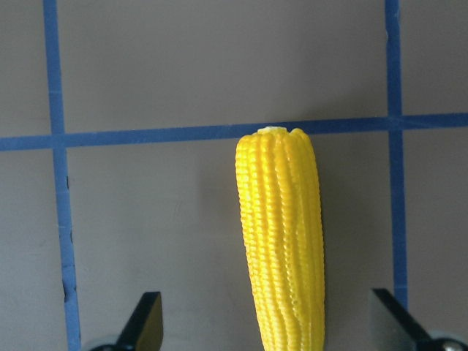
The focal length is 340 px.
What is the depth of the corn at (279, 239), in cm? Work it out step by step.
Physical span ≈ 4.9 cm
Edge pixels: (244, 243), (322, 236)
Span in pixels = √((322 - 244)² + (243 - 236)²) = 78 px
Depth = focal length × physical span / span in pixels = 340 × 4.9 / 78 = 21.4 cm
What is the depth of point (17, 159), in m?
0.24
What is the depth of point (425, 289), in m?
0.24
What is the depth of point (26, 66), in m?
0.24
